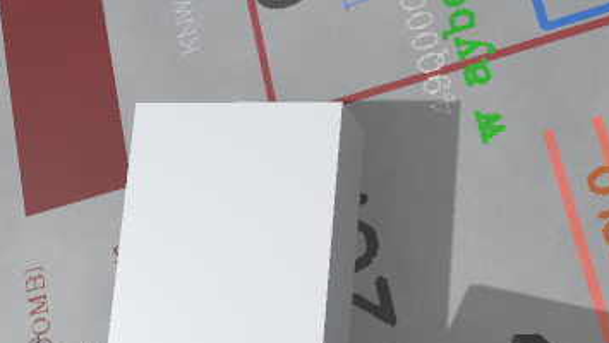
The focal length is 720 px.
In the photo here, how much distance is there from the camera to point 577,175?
17.0 centimetres

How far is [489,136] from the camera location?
0.581 feet

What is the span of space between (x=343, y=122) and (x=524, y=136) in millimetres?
45

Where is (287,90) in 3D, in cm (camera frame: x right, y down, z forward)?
(-0.5, -2.2, 19.4)

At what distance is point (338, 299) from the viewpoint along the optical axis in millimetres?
163

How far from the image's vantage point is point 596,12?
6.95 inches

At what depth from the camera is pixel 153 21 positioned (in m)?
0.209

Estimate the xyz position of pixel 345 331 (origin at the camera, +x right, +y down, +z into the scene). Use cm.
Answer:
(1.0, 3.9, 17.2)

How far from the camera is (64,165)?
20.8 cm

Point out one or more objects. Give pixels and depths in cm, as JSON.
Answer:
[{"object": "block", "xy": [230, 314], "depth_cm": 15.7}]

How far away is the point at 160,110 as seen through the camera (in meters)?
0.172

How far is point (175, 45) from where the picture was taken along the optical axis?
20.6 cm
